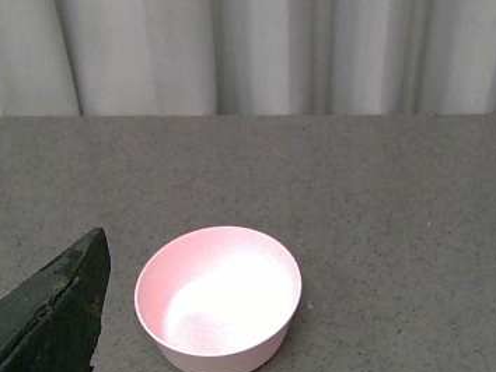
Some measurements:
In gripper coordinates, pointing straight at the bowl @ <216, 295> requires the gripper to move down.
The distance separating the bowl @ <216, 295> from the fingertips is 36cm.
